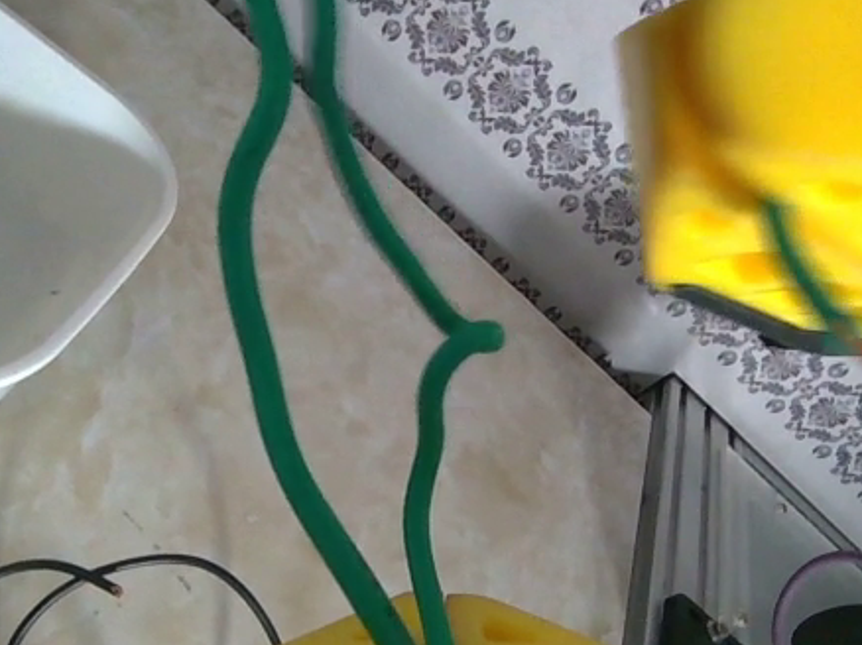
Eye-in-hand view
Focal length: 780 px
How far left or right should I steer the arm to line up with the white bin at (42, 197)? 169 mm to the left
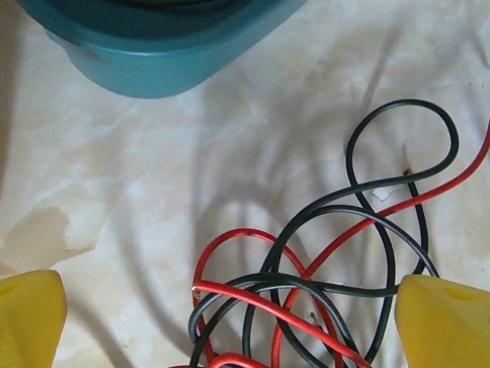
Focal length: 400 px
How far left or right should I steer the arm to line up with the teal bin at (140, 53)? 28 mm to the left
